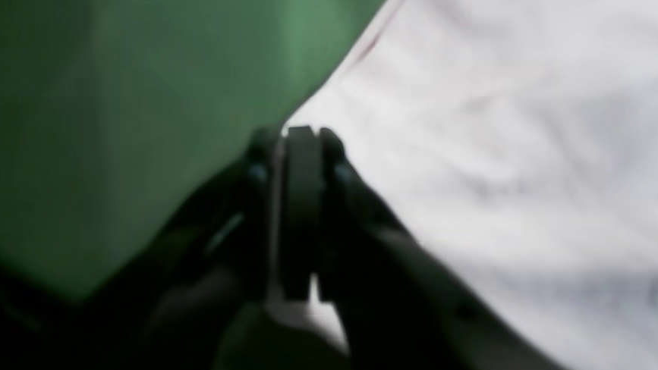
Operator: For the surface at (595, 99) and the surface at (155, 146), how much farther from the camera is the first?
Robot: 7.4 cm
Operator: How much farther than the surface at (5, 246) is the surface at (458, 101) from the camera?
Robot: 6.8 cm
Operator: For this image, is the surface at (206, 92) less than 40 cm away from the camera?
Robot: Yes
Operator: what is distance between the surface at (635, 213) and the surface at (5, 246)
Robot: 31.3 cm
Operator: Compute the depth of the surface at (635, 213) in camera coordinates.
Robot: 24.6 cm
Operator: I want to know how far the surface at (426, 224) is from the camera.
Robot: 20.8 cm
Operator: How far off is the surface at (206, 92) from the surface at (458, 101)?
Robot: 12.8 cm
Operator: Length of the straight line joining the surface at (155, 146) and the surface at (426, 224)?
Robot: 13.2 cm
